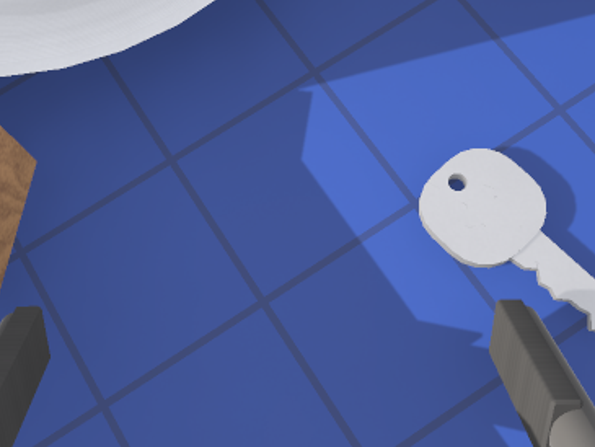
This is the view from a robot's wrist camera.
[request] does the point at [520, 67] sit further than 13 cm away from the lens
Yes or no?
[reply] yes
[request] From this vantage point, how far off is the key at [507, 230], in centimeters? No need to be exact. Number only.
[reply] 15
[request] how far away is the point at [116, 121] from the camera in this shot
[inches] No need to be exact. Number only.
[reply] 6
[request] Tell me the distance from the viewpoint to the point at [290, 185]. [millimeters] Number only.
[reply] 157
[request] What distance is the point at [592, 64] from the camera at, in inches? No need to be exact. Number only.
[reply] 6
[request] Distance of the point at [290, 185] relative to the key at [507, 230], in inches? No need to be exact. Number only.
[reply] 2
